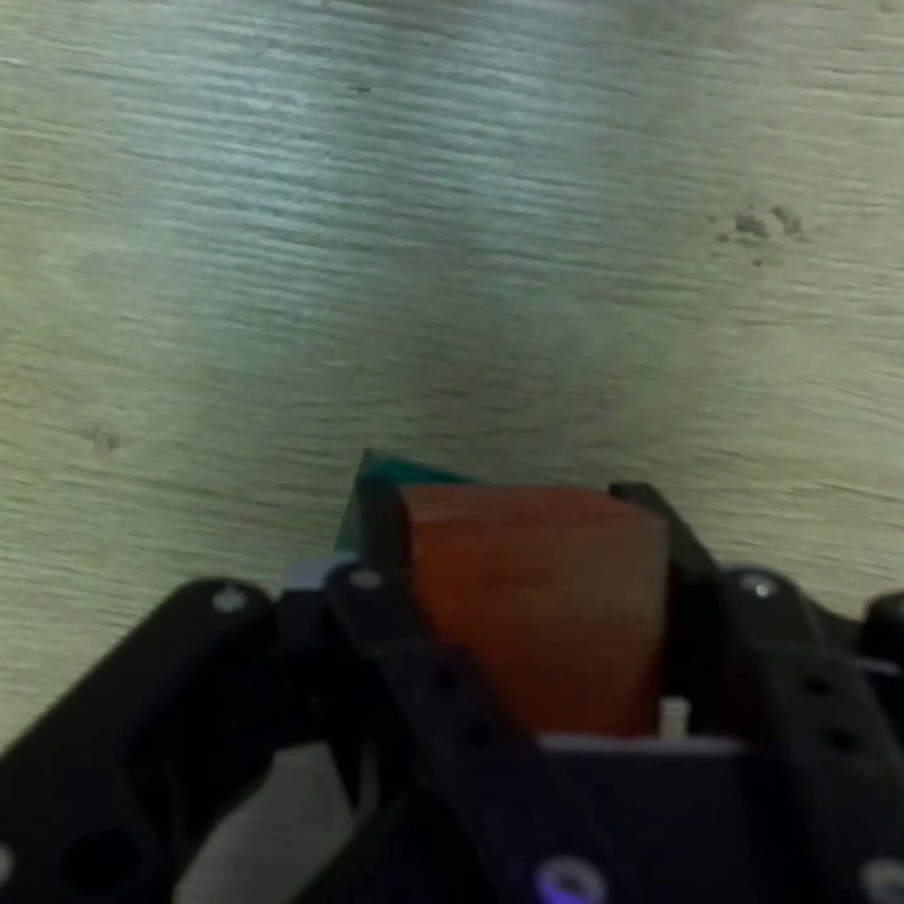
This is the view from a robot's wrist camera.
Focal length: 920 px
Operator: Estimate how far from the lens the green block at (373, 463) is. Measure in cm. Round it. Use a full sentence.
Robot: The depth of the green block at (373, 463) is 24 cm.
